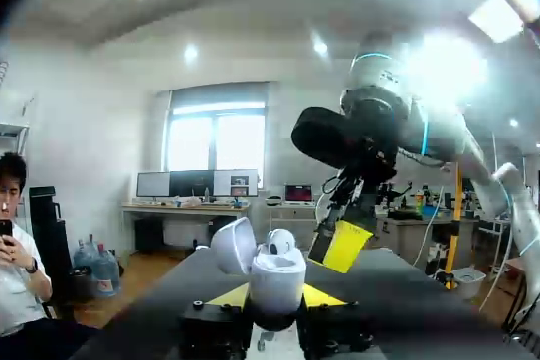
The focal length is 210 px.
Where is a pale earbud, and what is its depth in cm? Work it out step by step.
Position in the image: (280, 241)
Edge pixels: (280, 229), (280, 254)
Apparent size = 254 − 229 = 25 px
True size ≈ 1.3 cm
Distance from the camera = focal length × true size ÷ apparent size = 210 × 1.3 ÷ 25 = 10.9 cm
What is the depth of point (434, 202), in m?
2.142
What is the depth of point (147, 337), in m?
0.223
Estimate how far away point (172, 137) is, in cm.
294.9
